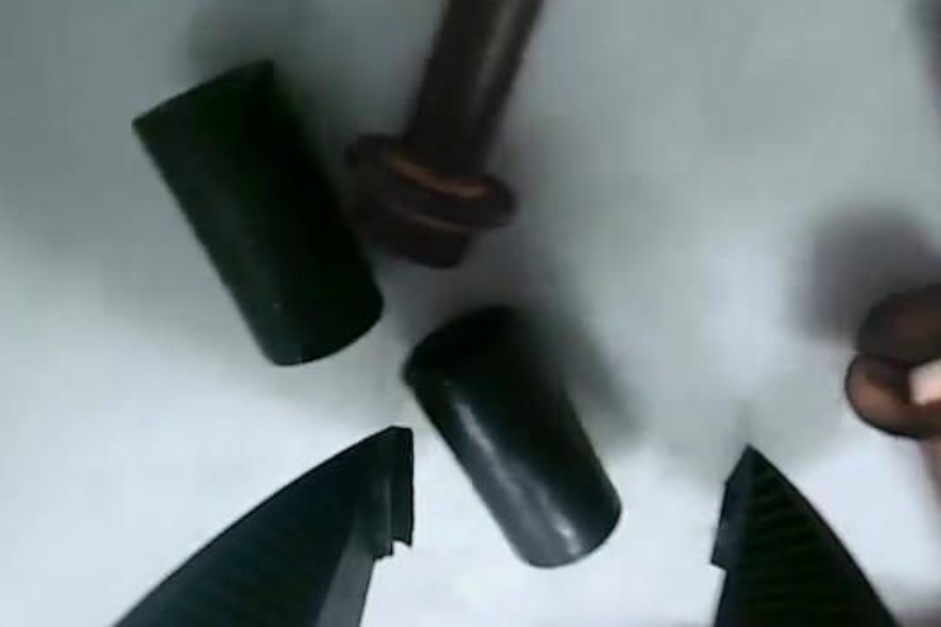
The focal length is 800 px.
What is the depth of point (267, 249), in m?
0.099
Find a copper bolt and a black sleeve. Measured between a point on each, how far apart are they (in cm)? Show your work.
Copper bolt: at (455, 79), depth: about 9.3 cm
Black sleeve: at (512, 432), depth: about 11.0 cm
Gap in the image plane: about 4.4 cm
Depth gap = 11.0 - 9.3 = 1.7 cm
Straight-line distance = sqrt(gap in the image plane^2 + depth gap^2) = sqrt(4.4^2 + 1.7^2) = 4.7 cm
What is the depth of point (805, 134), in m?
0.101
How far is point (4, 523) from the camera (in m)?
0.153
